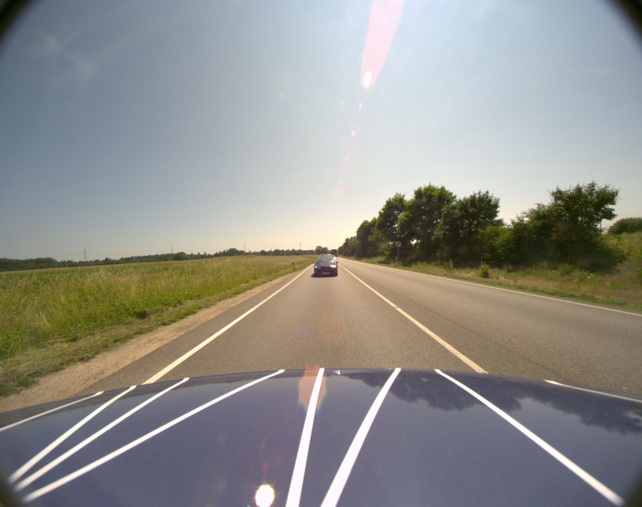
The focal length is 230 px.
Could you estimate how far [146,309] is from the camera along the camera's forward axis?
6.85 m

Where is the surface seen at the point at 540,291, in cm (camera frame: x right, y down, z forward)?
(795, 130, 822)

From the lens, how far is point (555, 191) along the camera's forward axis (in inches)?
507

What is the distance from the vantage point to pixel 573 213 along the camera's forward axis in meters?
12.5

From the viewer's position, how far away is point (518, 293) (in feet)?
27.1

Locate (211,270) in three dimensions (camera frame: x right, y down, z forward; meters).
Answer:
(-8.32, 1.06, 16.98)

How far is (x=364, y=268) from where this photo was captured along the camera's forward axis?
2312 cm

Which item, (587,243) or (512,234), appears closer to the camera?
(587,243)

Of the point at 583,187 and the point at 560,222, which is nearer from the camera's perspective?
the point at 583,187

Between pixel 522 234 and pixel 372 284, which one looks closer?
pixel 372 284

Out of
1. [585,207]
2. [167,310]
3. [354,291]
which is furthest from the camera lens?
[585,207]

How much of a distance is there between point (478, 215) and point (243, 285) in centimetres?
2011

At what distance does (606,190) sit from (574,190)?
1703 millimetres

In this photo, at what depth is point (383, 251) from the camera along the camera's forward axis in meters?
44.0

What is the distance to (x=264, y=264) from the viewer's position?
26052 mm

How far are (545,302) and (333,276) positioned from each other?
1108 cm

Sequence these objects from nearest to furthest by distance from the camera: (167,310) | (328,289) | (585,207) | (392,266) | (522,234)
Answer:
1. (167,310)
2. (328,289)
3. (585,207)
4. (522,234)
5. (392,266)

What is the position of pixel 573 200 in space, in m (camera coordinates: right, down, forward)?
(13.52, -2.98, 12.14)

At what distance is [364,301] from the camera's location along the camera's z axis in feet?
25.7

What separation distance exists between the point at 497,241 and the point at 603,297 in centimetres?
983

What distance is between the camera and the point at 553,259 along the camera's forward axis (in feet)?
40.5

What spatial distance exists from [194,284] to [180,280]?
2.09 meters

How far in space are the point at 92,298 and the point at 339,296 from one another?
25.9ft
